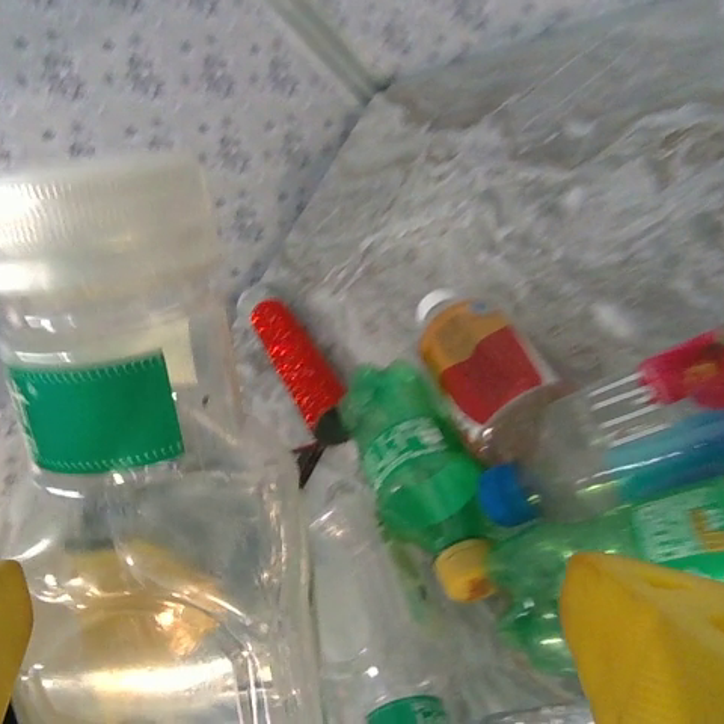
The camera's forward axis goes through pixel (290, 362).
<question>Give me the position of the bottle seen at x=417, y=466, taking the gripper's closed fingertip point as the reference, in cm along the camera axes (x right, y down, z forward).</question>
<answer>(6.7, 2.0, 22.1)</answer>
